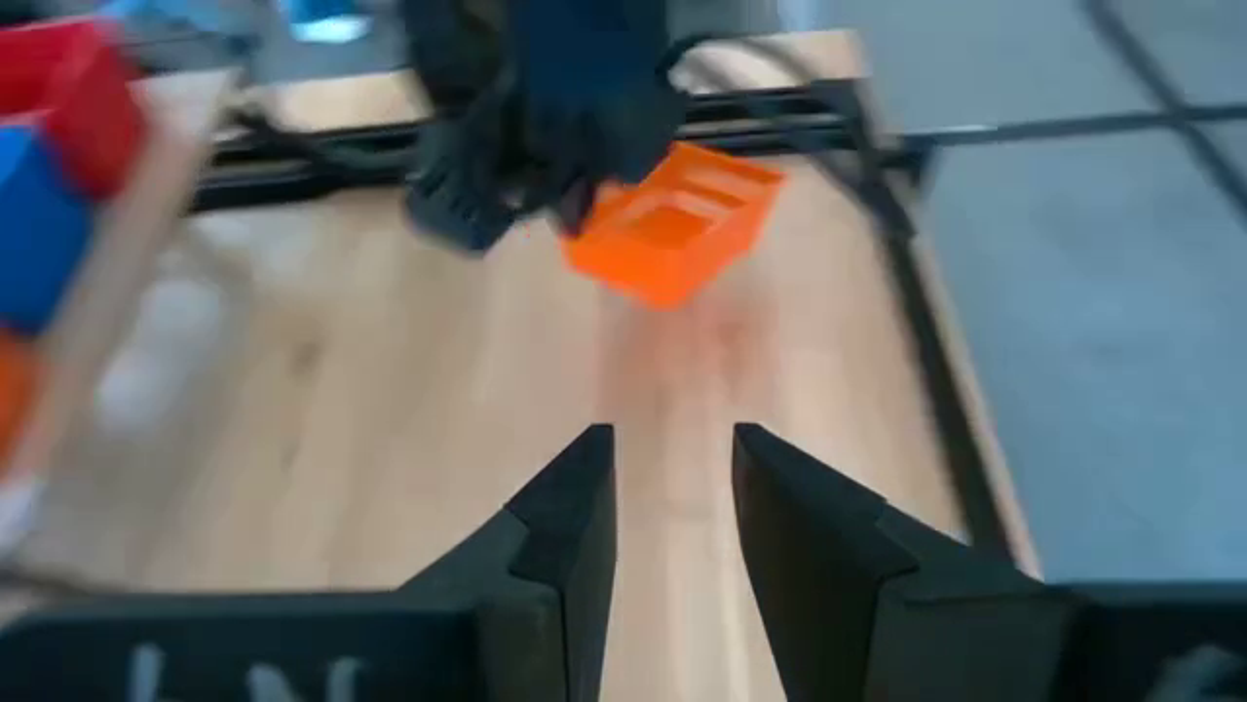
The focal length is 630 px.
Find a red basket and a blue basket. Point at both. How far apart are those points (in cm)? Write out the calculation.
Red basket: pixel (59, 94), depth ≈ 38.6 cm
Blue basket: pixel (45, 213), depth ≈ 37.5 cm
Gap in the image plane ≈ 7.7 cm
Depth gap = 38.6 − 37.5 = 1.1 cm
Straight-line distance = √(gap in the image plane² + depth gap²) = √(7.7² + 1.1²) = 7.8 cm
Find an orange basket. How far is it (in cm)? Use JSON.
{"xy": [20, 363], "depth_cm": 34.4}
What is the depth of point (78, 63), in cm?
40.1
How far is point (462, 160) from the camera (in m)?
0.306
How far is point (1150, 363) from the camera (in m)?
1.222
